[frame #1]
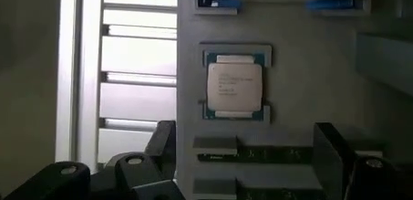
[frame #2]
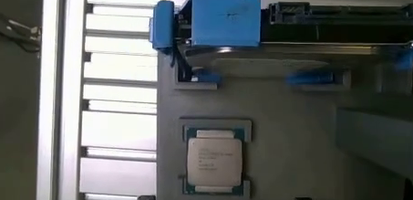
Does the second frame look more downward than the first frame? no
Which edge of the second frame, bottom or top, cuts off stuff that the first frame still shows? bottom
